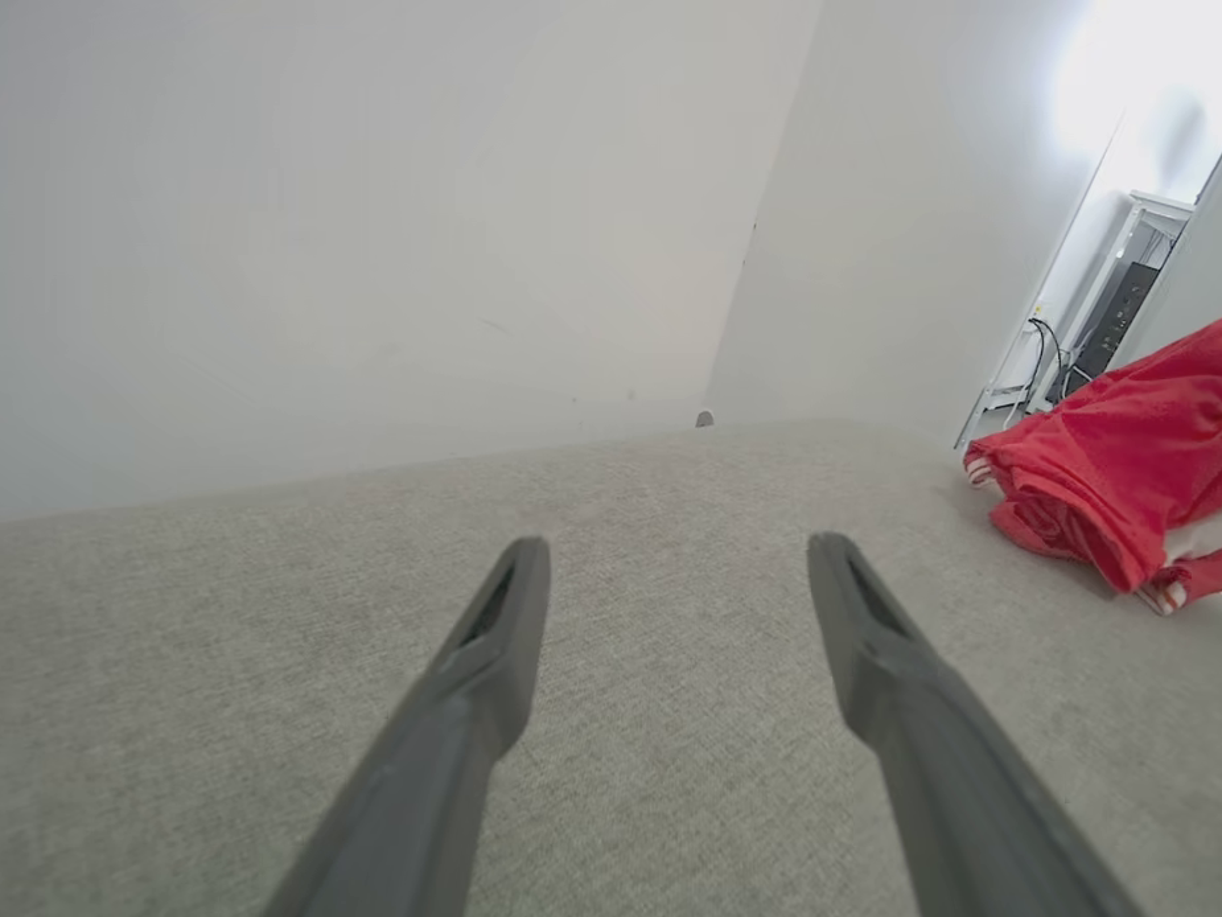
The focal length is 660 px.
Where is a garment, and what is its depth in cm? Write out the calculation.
Pixel: (1142, 457)
Edge pixels: (1103, 374), (1214, 592)
Size in the image = sqrt((1214 - 1103)**2 + (592 - 374)**2) = 245 px
Actual size ~ 13.9 cm
Distance from the camera = focal length * actual size / size in the image = 660 * 13.9 / 245 = 37.4 cm
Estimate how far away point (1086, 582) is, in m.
0.34
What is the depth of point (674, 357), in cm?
62.4
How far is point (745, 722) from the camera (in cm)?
19.2
